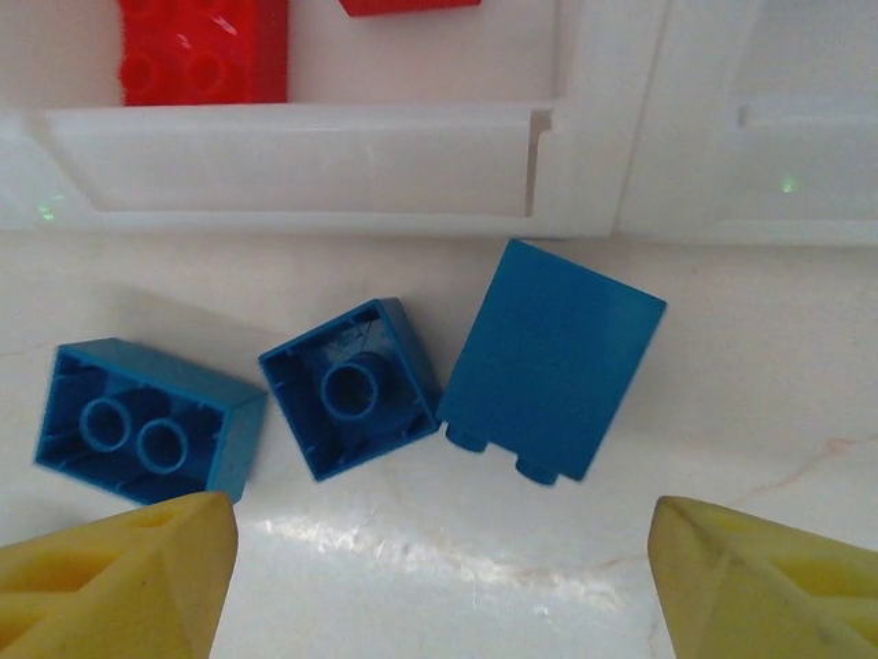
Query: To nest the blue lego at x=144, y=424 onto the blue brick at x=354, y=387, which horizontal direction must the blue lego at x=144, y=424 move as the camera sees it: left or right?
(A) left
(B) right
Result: (B) right
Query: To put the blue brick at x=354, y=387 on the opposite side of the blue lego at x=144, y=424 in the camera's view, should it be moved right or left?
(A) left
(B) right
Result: (A) left
